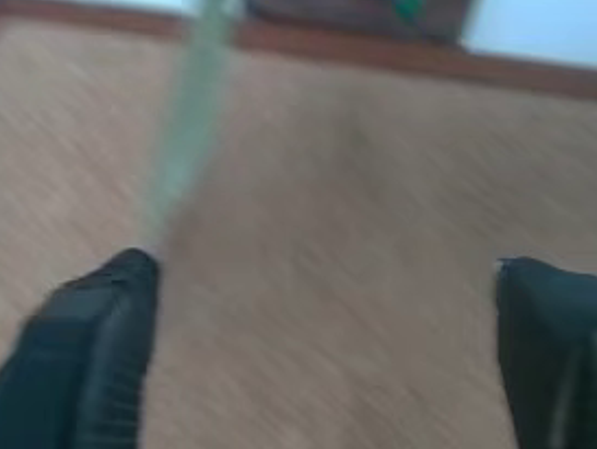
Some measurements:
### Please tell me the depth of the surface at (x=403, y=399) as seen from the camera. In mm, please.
about 187 millimeters

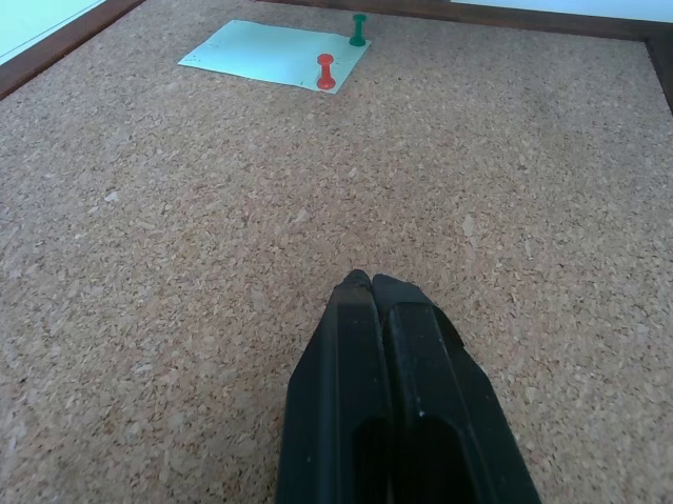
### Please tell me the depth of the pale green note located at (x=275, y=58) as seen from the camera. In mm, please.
about 189 millimeters

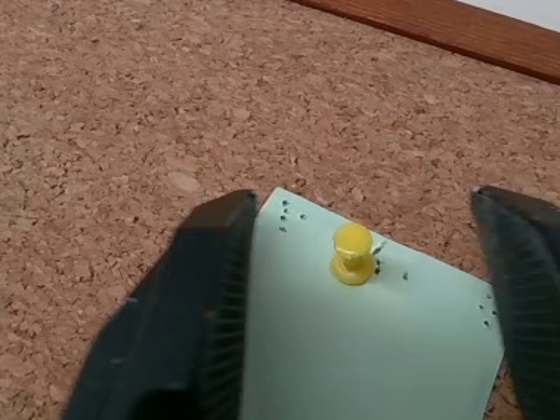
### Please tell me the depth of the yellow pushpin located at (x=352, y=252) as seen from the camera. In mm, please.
about 96 millimeters

